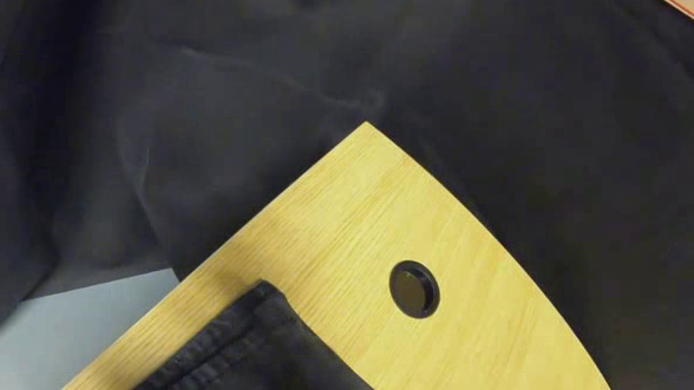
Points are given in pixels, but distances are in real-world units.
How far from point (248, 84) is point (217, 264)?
13.88 inches

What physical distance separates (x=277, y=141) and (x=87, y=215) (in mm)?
406

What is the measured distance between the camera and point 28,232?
464 millimetres

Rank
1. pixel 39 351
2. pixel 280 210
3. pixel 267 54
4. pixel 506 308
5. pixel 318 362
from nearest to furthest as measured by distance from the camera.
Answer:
pixel 318 362
pixel 280 210
pixel 506 308
pixel 267 54
pixel 39 351

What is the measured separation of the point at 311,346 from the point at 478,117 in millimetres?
329

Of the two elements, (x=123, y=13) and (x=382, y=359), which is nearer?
(x=382, y=359)

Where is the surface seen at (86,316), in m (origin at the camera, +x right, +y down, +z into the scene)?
(-0.631, 0.328, 0.718)

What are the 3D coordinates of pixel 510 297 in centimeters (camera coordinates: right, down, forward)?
(17.9, 11.0, 36.2)

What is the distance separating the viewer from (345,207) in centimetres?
30.8

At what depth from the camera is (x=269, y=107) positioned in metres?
0.509

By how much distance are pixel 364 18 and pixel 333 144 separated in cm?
20.8

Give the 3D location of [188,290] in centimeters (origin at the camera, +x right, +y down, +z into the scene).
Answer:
(-8.9, 6.1, 19.3)

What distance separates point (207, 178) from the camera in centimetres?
59.7

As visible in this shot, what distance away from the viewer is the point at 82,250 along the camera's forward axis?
653 mm

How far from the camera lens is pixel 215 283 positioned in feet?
0.678

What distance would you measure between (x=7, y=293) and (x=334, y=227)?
0.693 m

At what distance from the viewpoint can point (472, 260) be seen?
35.8 centimetres

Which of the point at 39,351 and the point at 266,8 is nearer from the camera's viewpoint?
the point at 266,8

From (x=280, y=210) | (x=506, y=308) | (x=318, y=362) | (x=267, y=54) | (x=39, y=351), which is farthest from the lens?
(x=39, y=351)

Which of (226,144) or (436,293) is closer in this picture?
(436,293)

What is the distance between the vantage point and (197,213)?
64.5 cm

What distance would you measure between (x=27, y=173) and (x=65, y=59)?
20.6 centimetres

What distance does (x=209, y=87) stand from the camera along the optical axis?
485 mm
